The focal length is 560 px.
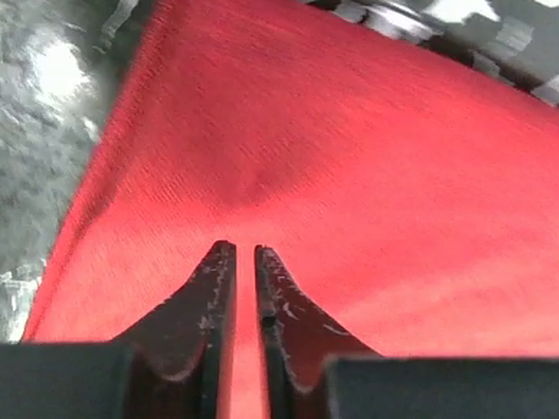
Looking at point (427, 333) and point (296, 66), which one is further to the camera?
point (427, 333)

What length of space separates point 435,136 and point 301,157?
0.039 meters

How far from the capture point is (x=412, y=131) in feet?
0.505

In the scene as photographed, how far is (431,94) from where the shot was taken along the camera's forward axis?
0.481ft

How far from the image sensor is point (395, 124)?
0.496ft

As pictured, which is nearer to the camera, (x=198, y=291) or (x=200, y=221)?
(x=198, y=291)

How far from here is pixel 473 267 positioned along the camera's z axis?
205 mm

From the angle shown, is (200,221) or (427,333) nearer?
(200,221)

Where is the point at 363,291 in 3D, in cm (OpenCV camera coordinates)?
(2.9, 2.9, 20.0)

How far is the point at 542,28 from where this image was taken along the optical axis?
141mm

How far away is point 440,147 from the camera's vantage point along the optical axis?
160mm

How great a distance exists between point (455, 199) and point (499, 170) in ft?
0.050

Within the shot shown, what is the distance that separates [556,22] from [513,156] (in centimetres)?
4.1

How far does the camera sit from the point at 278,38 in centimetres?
12.4

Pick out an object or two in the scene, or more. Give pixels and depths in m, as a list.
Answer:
- napkin [369, 150]: 0.155 m

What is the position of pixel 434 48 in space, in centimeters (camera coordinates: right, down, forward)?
(3.8, -4.0, 13.8)

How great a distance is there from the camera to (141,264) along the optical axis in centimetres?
16.3

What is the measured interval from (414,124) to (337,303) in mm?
75
